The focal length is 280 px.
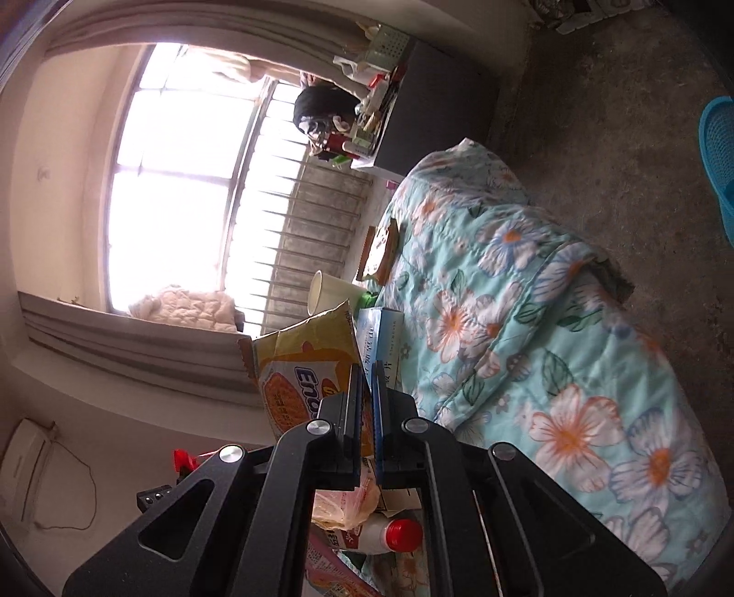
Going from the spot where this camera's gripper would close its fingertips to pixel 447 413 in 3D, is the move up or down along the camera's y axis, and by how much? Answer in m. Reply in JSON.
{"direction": "down", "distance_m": 0.059}

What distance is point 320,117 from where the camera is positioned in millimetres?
1194

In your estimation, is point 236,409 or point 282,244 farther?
point 282,244

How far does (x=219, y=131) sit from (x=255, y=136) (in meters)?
0.43

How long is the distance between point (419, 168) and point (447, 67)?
2.608ft

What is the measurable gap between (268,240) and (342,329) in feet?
7.67

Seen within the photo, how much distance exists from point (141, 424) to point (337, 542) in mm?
1448

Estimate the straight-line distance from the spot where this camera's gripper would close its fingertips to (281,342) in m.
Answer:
0.06

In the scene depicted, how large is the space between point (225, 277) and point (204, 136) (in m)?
1.29

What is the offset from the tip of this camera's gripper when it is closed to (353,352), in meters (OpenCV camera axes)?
(-0.007, -0.012, 0.007)

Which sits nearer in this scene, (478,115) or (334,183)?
(478,115)

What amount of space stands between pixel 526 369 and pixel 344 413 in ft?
0.49

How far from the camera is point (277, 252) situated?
7.659 feet

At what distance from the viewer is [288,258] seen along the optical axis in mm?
2385

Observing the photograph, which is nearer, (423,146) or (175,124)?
(423,146)

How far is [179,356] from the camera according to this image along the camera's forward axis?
135.6 centimetres

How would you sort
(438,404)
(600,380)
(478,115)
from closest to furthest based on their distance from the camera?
(600,380) < (438,404) < (478,115)

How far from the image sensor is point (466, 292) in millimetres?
239

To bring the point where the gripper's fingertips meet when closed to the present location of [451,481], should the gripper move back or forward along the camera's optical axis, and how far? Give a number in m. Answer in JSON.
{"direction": "back", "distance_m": 0.075}

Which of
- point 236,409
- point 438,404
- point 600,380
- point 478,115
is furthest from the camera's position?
point 236,409

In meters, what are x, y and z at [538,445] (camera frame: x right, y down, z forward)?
(0.116, 0.095, 0.145)

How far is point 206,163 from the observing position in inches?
76.88

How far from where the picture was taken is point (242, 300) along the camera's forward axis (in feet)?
7.98

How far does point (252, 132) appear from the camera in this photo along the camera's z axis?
1.79 metres

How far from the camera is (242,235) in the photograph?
217.9 centimetres

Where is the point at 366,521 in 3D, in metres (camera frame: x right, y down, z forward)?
(0.002, 0.241, 0.243)

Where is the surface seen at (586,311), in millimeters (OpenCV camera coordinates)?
(145, 6, 142)
